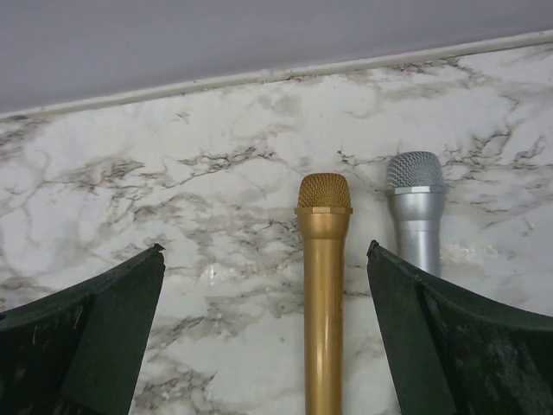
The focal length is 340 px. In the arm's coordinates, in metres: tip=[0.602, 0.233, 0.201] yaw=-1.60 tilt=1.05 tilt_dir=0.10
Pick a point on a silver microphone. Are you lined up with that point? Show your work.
Silver microphone: at (416, 186)
Spot straight below the gripper: (307, 259)
Offset right in the image ≈ 0.086 m
Offset up in the image ≈ 0.054 m
Image right, in the arm's axes = (cos(yaw), sin(yaw)) = (cos(-1.60), sin(-1.60)) = (-0.029, -1.000)
Image up, in the arm's axes = (-sin(yaw), cos(yaw)) = (1.000, -0.029)
Move = offset right × image right + offset up × image up = 0.086 × (-0.029, -1.000) + 0.054 × (1.000, -0.029) = (0.052, -0.088) m
Target = tip + move = (0.602, 0.233) + (0.052, -0.088) = (0.654, 0.145) m
Distance to move = √(0.052² + (-0.088)²) = 0.102 m
Lined up (within 0.02 m)? 0.102 ≥ 0.02, so no
